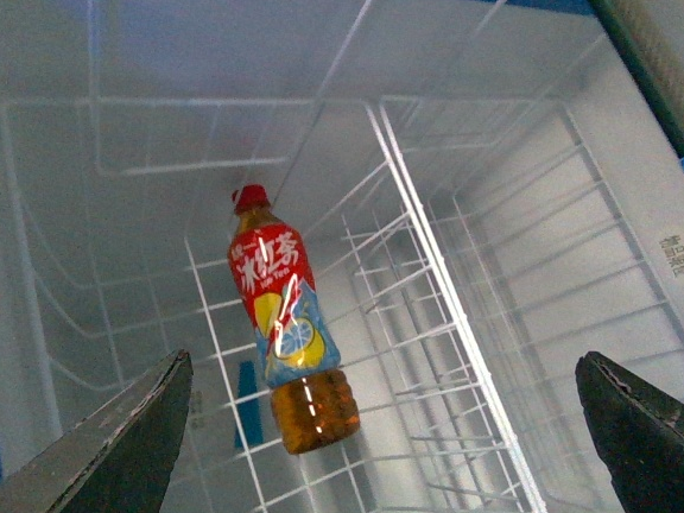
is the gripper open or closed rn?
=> It's open, with the two fingers wide apart.
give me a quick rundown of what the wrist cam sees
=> The camera is looking down into what looks like a freezer or cooler fitted with white wire baskets. A bottle of iced tea with a red cap and a red, yellow and blue label is lying inside, and the rest of the space is mostly empty. Two dark gripper fingers show at the lower left and right edges.
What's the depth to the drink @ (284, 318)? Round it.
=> Estimated at 36 centimetres.
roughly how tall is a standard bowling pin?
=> A standard bowling pin is about 38 cm (15 inches) tall.
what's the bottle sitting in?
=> A white wire basket.
